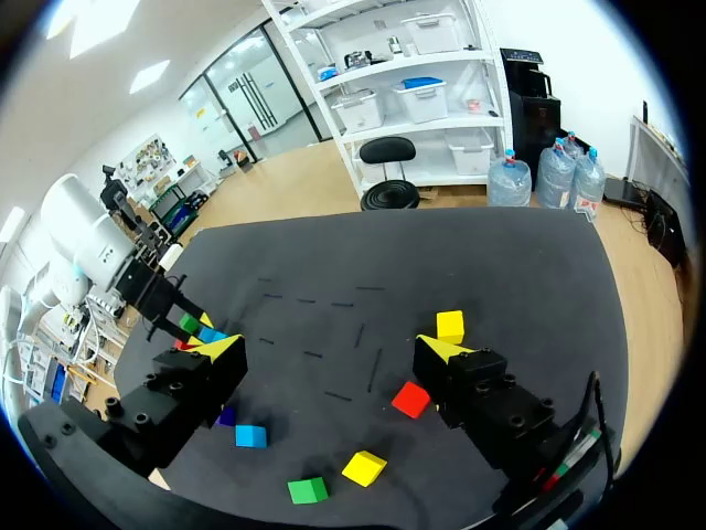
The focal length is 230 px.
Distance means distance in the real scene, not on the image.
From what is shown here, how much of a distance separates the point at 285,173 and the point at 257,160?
4.819 feet

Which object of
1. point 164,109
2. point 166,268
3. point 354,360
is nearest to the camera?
point 354,360

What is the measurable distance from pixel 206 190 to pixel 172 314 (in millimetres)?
4496

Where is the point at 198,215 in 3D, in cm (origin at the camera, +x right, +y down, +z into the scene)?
(-252.2, -74.5, 363.5)

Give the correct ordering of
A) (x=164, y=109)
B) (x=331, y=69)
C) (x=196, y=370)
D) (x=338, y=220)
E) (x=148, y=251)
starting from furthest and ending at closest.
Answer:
(x=164, y=109), (x=148, y=251), (x=331, y=69), (x=338, y=220), (x=196, y=370)

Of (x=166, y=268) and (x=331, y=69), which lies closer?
(x=331, y=69)

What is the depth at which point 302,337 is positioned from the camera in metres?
0.328

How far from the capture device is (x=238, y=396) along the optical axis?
28.8cm

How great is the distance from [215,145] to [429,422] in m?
5.275

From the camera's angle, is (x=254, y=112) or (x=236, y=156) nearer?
(x=254, y=112)

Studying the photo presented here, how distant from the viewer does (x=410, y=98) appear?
1.050 m

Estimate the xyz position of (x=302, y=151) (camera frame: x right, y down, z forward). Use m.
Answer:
(-0.556, -1.685, 3.443)

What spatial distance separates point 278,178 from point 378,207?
2.323 m

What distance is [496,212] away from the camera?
335 mm

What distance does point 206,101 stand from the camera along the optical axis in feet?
10.333

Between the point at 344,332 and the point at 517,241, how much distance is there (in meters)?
0.301

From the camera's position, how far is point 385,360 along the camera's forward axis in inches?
10.24

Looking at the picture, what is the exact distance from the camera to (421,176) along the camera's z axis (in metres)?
1.522

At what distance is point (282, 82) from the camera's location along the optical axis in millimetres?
2687

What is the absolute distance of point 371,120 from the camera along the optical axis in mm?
1287

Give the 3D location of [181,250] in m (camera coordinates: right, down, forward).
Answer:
(-1.791, -0.080, 2.248)

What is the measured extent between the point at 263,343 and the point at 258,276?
6.38 inches

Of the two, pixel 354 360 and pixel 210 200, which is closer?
pixel 354 360
